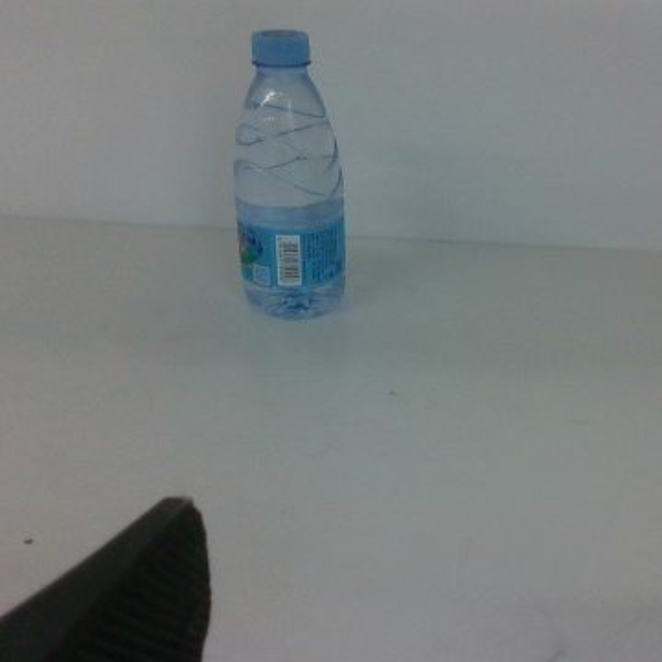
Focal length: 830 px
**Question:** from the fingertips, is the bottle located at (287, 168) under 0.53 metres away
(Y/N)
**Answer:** Y.

